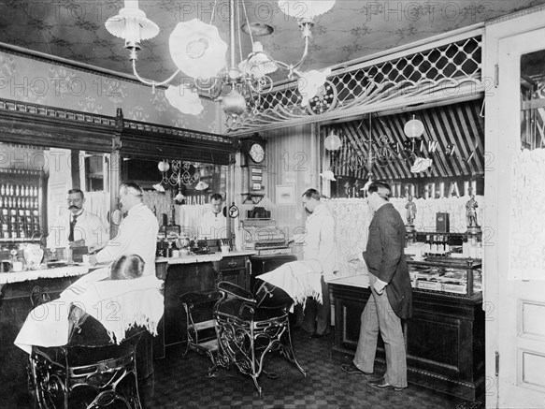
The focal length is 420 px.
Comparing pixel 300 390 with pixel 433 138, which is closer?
pixel 300 390

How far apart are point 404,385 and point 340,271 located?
90.8 inches

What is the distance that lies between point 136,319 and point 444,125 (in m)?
6.05

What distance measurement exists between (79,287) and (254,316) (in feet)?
4.99

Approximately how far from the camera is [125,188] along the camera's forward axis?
4.18 m

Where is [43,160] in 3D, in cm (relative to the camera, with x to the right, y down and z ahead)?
(-248, -48, 453)

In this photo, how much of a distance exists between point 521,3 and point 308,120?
2.36m

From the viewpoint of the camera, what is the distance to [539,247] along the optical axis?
10.8 feet

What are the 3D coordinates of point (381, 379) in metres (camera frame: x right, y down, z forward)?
(1.01, 1.62, 3.88)

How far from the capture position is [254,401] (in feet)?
11.5

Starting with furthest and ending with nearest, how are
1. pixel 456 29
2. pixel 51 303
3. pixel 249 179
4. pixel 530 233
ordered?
pixel 249 179 > pixel 456 29 > pixel 530 233 > pixel 51 303

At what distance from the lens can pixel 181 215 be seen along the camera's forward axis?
5.79 meters

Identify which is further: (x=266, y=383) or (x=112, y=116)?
(x=112, y=116)

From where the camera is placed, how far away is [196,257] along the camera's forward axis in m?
5.26

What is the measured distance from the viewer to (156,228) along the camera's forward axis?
4.08 metres

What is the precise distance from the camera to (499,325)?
352 centimetres

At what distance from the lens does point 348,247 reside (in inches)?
233

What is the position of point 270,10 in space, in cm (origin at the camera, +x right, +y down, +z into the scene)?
(-2, -174, 376)

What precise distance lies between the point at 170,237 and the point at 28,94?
2.36m

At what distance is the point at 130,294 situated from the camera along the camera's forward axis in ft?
10.5

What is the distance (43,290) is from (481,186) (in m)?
6.73

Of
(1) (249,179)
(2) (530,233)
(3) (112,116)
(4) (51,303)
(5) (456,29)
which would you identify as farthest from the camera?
(1) (249,179)

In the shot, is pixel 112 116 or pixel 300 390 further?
pixel 112 116
